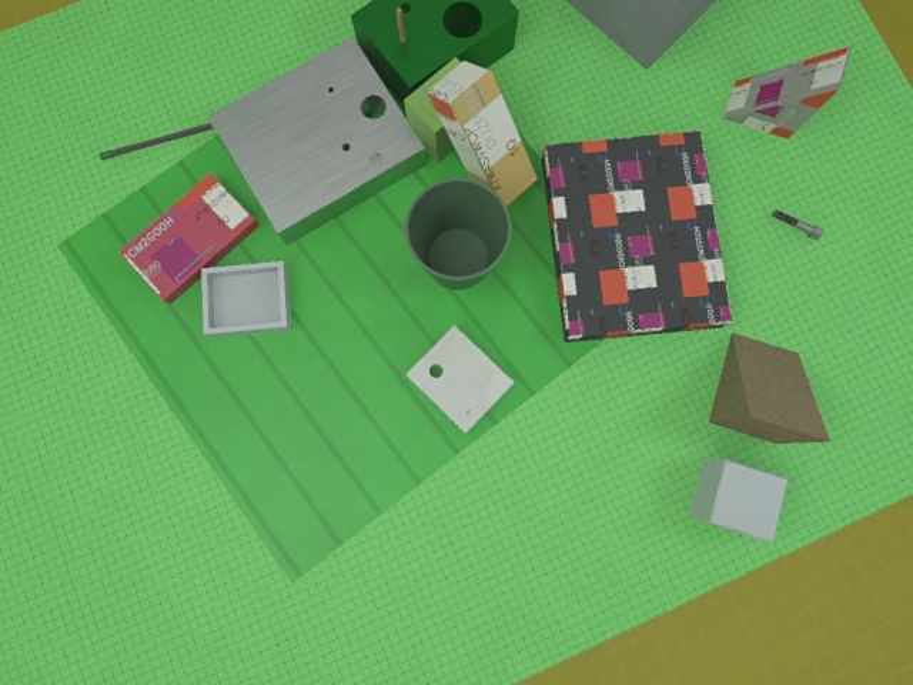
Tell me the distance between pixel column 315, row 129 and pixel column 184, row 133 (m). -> 0.135m.
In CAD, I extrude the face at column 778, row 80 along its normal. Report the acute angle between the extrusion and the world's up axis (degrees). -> 55 deg.
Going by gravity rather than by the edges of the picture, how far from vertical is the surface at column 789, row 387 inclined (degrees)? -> 44 deg.
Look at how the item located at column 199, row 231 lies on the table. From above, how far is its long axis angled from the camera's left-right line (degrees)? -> 44 deg.
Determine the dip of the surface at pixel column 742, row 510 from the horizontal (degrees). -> 0 deg.
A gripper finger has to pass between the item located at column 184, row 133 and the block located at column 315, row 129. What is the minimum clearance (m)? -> 0.005m.
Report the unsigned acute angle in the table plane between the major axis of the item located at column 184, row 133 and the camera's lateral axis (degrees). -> 17 deg.
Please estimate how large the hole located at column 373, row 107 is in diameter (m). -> 0.024m.
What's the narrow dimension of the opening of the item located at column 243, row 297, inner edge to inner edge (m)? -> 0.051m.
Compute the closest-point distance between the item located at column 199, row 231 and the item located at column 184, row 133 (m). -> 0.050m.
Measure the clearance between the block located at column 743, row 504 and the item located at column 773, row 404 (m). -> 0.032m.
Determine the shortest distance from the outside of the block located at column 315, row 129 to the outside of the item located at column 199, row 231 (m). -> 0.012m.
